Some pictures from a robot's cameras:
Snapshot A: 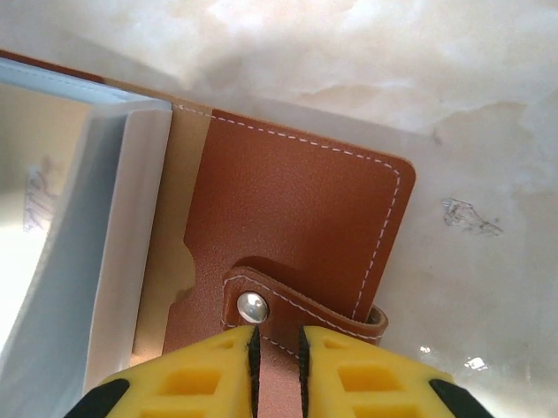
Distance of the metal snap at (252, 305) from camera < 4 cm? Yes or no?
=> no
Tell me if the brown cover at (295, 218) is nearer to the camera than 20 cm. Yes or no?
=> yes
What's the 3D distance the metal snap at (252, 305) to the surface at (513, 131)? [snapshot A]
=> 8.1 cm
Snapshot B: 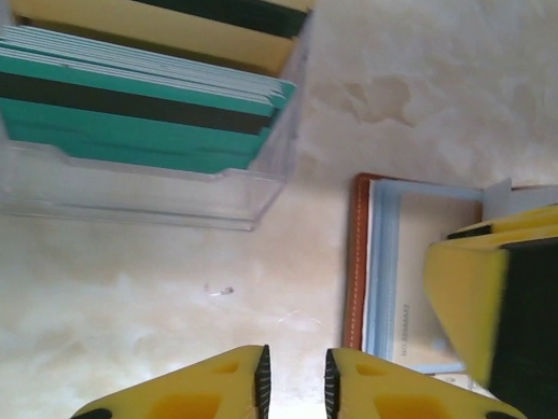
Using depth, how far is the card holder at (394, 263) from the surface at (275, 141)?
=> 8.4 cm
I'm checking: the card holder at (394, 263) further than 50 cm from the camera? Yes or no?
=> no
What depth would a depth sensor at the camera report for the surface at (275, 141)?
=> 20.4 cm
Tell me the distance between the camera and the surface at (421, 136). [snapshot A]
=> 9.4 cm
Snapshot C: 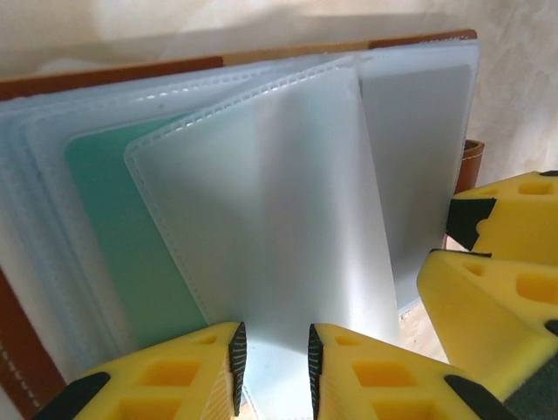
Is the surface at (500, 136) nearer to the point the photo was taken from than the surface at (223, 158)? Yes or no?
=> no
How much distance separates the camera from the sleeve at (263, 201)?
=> 7.8 cm
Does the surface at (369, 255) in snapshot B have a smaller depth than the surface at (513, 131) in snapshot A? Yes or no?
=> no
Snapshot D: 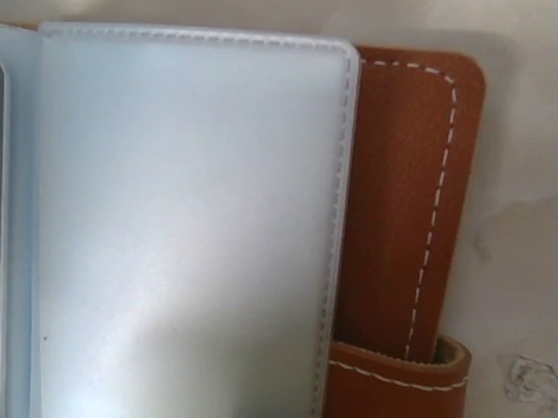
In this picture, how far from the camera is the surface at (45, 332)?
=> 9.3 cm
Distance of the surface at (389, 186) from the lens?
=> 7.7 cm
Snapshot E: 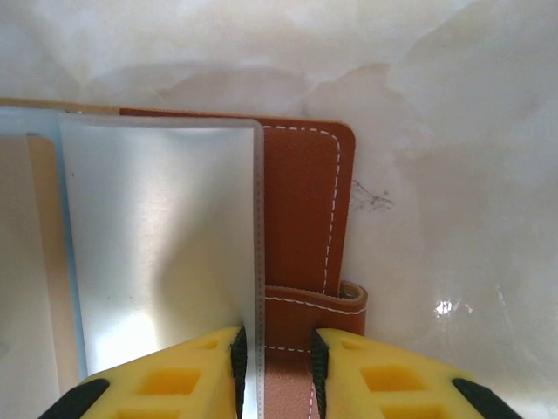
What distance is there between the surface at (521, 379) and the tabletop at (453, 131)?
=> 6.8 cm
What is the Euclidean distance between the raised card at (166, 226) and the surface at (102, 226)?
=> 1.8 cm
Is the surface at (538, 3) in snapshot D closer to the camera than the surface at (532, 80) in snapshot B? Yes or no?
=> yes
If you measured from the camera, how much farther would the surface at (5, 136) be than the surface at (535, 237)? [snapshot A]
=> 2.3 cm
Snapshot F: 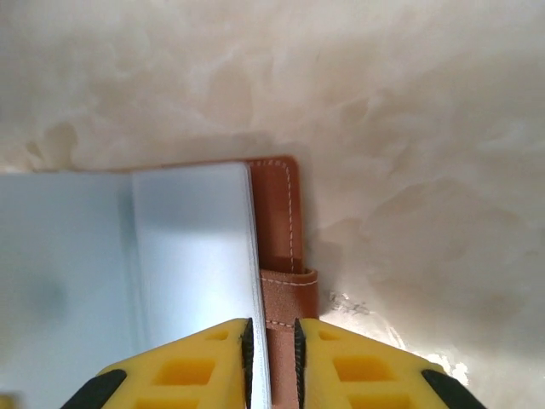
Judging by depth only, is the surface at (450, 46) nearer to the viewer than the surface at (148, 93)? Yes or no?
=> yes
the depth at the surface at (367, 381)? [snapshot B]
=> 7.2 cm
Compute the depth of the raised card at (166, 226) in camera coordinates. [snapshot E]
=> 8.6 cm
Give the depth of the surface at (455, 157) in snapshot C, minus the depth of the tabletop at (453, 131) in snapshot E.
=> 4.2 cm
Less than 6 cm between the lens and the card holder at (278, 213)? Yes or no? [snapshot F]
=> no
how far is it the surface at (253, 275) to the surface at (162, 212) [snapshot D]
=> 1.7 cm
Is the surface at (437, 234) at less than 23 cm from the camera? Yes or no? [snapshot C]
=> yes
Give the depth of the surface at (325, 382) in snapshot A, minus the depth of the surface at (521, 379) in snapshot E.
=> -2.7 cm
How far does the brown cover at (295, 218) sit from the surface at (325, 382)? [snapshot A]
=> 4.2 cm
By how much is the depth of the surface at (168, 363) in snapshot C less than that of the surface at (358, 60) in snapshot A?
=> 2.6 cm
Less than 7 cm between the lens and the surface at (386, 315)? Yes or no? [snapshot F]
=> no
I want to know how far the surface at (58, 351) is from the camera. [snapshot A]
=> 9.2 cm
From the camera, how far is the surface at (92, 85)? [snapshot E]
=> 9.2 cm
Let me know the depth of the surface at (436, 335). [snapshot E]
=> 9.1 cm
